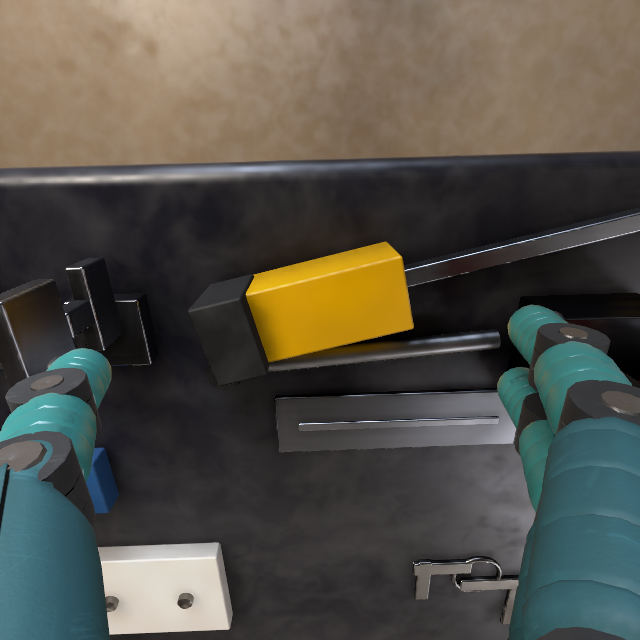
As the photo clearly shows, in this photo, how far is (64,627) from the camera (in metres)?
0.048

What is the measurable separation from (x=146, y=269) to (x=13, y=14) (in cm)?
105.4

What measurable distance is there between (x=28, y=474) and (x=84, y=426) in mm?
24

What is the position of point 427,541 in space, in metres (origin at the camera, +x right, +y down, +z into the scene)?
(0.116, 0.239, 0.404)

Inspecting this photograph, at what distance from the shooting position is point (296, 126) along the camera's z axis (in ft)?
3.163

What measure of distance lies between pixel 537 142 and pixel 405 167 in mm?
962

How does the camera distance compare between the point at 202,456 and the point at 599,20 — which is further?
the point at 599,20

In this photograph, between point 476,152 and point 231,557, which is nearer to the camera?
point 231,557

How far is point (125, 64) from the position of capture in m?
0.905

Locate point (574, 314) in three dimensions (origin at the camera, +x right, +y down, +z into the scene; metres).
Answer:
(0.177, -0.004, 0.260)

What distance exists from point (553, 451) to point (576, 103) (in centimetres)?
123.0

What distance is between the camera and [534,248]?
264 mm

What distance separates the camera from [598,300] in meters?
0.285

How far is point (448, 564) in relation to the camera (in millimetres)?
410

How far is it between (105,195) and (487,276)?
0.951 feet

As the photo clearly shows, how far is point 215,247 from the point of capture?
28.0 centimetres

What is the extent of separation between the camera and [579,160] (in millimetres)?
267

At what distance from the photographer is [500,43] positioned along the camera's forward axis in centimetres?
90.7

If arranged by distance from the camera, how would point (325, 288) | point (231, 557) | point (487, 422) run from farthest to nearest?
point (231, 557), point (487, 422), point (325, 288)

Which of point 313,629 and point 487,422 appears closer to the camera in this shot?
point 487,422

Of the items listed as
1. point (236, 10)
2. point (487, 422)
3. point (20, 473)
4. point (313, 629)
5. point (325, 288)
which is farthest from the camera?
point (236, 10)

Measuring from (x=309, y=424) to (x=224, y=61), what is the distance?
948 mm

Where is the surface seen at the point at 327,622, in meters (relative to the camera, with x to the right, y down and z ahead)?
(0.009, 0.366, 0.453)
